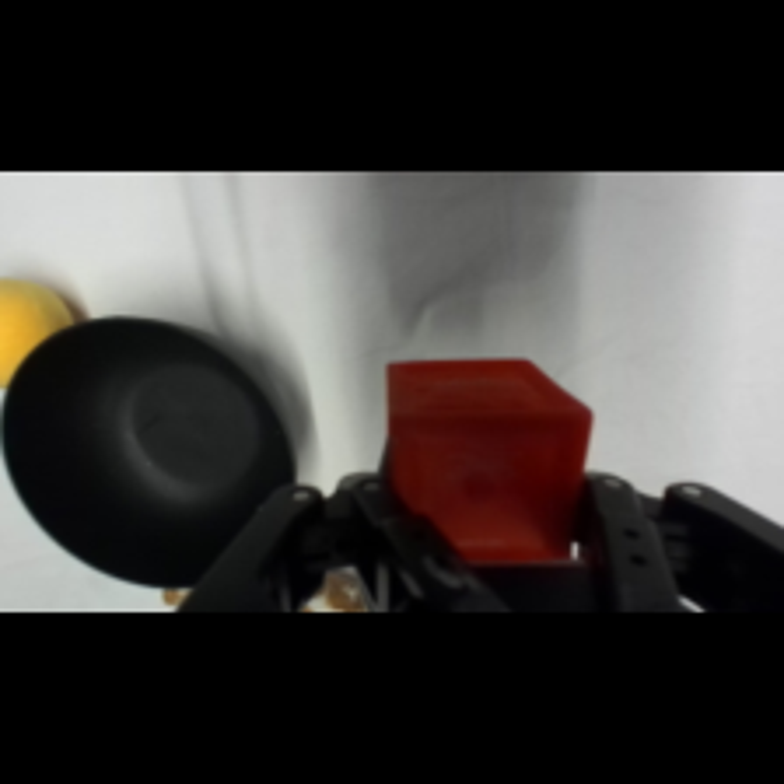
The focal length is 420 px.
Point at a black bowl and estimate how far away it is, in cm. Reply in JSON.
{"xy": [141, 446], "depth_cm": 30.6}
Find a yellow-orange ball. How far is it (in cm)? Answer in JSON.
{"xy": [29, 313], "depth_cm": 24.6}
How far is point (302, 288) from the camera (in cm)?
27.4
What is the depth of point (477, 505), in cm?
12.1
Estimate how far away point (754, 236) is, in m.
0.25
